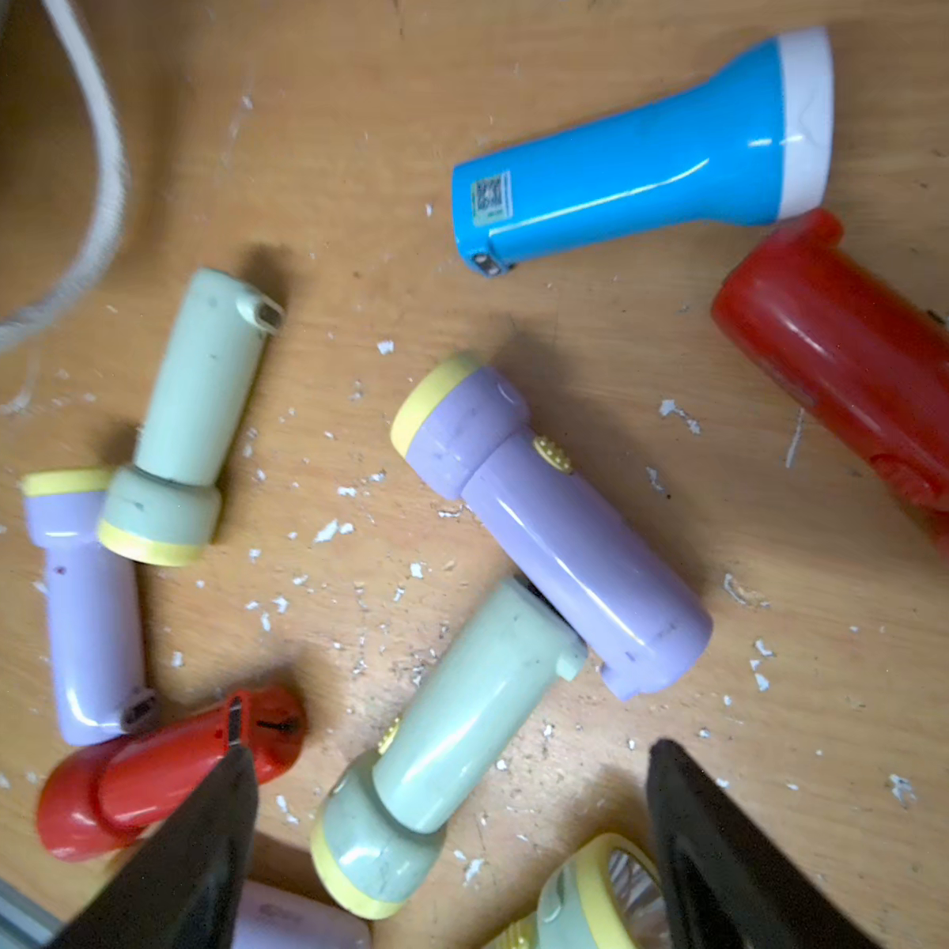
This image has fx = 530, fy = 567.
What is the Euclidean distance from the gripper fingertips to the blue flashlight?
16.7 centimeters
